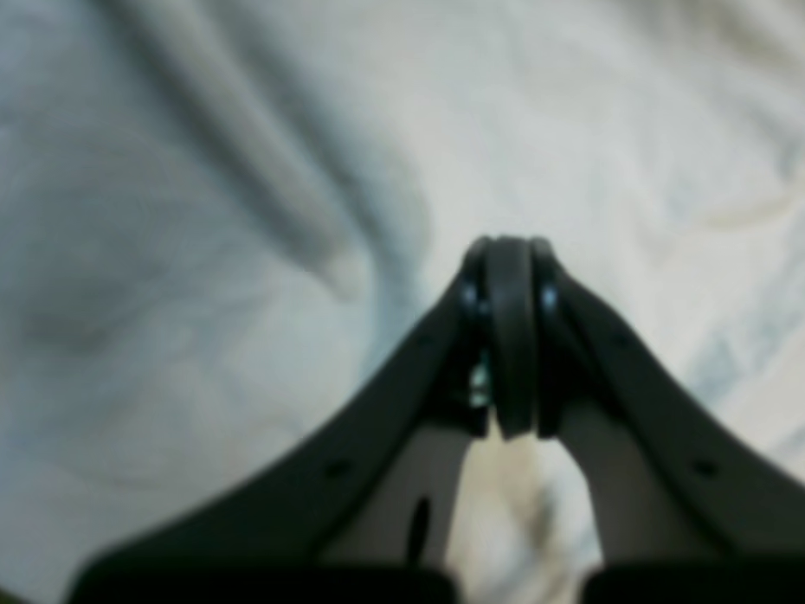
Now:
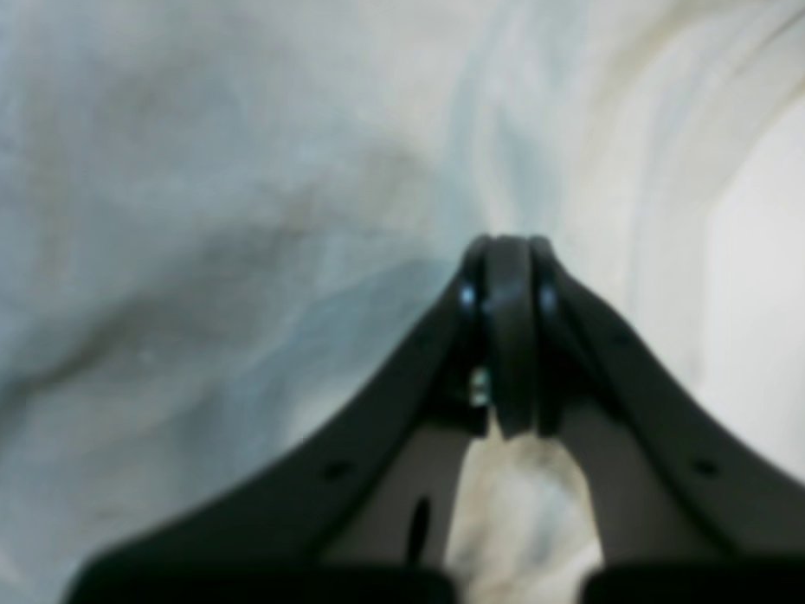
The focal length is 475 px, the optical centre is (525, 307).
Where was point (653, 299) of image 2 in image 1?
[792, 194]
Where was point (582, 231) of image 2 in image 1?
[756, 132]
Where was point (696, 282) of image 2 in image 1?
out of view
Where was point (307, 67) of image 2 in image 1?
out of view
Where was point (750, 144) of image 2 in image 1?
out of view
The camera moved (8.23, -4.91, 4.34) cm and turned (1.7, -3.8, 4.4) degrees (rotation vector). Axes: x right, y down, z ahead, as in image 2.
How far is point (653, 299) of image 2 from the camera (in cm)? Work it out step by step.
In image 1: (792, 194)
Lens distortion: small
With the camera's turn undone = (792, 194) rotated by (-1.7, 3.8, -4.4) degrees = (823, 183)
Parallax in x = 823 - 653 = 170 px
Pixels from centre = 823 - 525 = 298 px
Depth = (focal length * move right - pixels from centre * move ahead) / parallax = (475 * 8.23 - 298 * 4.34) / 170 = (3909.25 - 1293.32) / 170 = 2615.93 / 170 = 15.4 cm
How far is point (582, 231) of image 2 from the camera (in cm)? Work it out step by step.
In image 1: (756, 132)
Lens distortion: small
With the camera's turn undone = (756, 132) rotated by (-1.7, 3.8, -4.4) degrees = (779, 123)
Parallax in x = 779 - 582 = 197 px
Pixels from centre = 779 - 525 = 254 px
Depth = (focal length * move right - pixels from centre * move ahead) / parallax = (475 * 8.23 - 254 * 4.34) / 197 = (3909.25 - 1102.36) / 197 = 2806.89 / 197 = 14.2 cm
